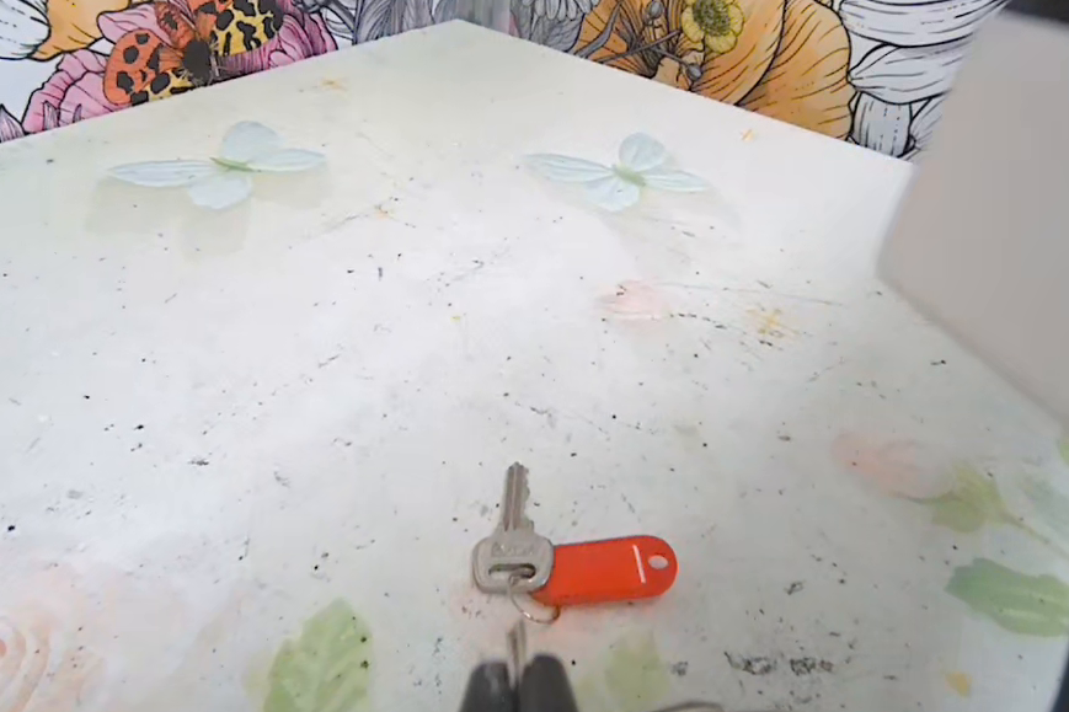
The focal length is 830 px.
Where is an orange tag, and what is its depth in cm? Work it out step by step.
Pixel: (626, 567)
Edges: (550, 577), (677, 563)
Span in the image = √((677 − 550)² + (577 − 563)²) = 128 px
True span ≈ 4.1 cm
Depth = focal length × true span ÷ span in the image = 830 × 4.1 ÷ 128 = 26.6 cm
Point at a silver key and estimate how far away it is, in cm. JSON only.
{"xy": [512, 552], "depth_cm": 26.9}
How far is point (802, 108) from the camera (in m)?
0.702
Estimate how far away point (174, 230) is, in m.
0.428
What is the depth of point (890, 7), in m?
0.634
